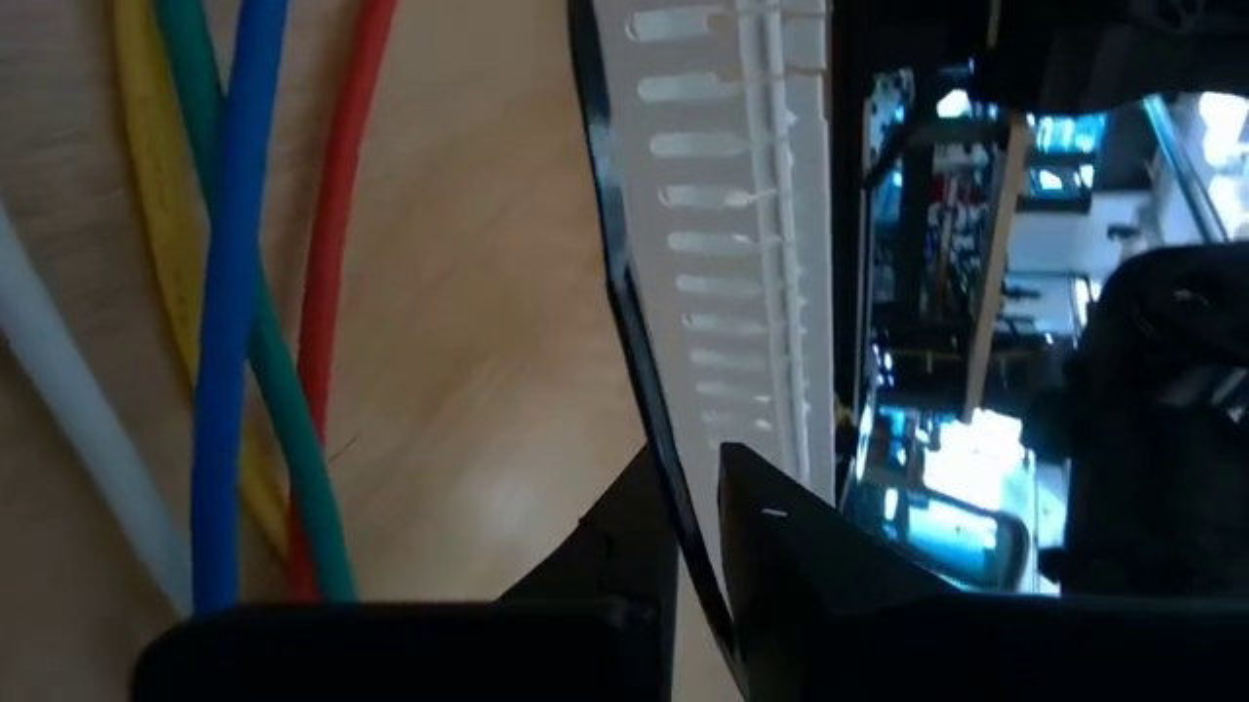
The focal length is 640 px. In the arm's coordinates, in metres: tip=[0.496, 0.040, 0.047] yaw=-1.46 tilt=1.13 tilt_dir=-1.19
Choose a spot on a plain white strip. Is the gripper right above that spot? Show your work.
Plain white strip: pixel (32, 322)
Going straight down, the gripper lands at: (469, 431)
Gap right in the picture ≈ -0.067 m
Gap up in the picture ≈ 0.027 m
Picture right, in the arm's axes = (cos(yaw), sin(yaw)) = (cos(-1.46), sin(-1.46)) = (0.111, -0.994)
Picture up, in the arm's axes = (-sin(yaw), cos(yaw)) = (0.994, 0.111)
Move = gap right * picture right + gap up * picture up = -0.067 * (0.111, -0.994) + 0.027 * (0.994, 0.111) = (0.019, 0.070) m
New position = tip + move = (0.496, 0.040) + (0.019, 0.070) = (0.515, 0.110) m
Length of the move = sqrt(0.019^2 + 0.070^2) = 0.073 m
Lined up (within 0.02 m)? 0.073 >= 0.02, so no
